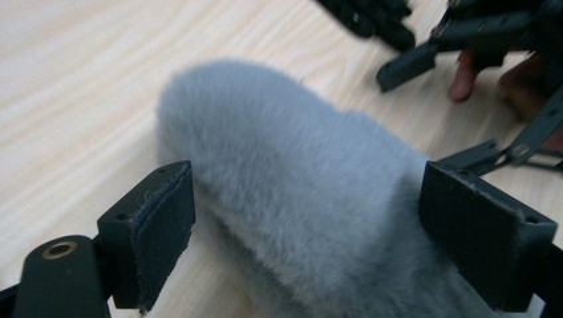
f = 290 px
Point column 64, row 135 closer than point column 137, row 278?
Nope
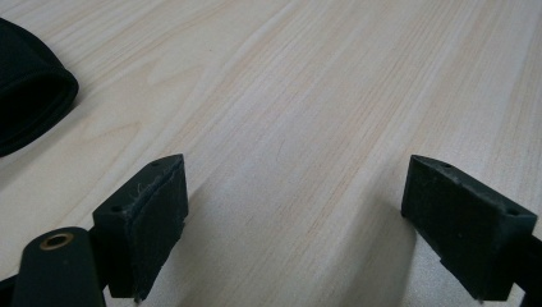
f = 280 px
Point column 214, row 246 closer than point column 260, row 94?
Yep
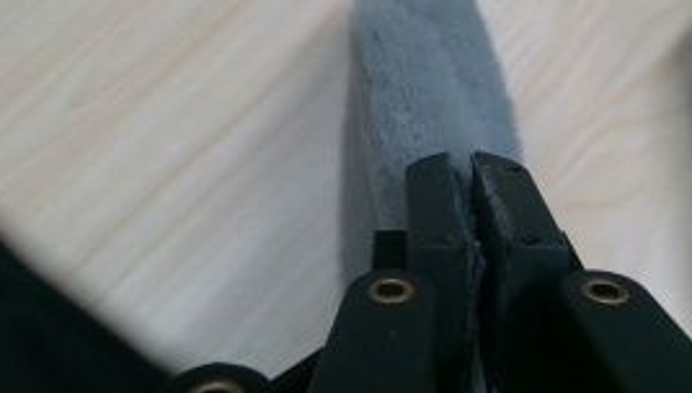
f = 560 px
Point column 336, row 153 closer than point column 525, row 363?
Nope
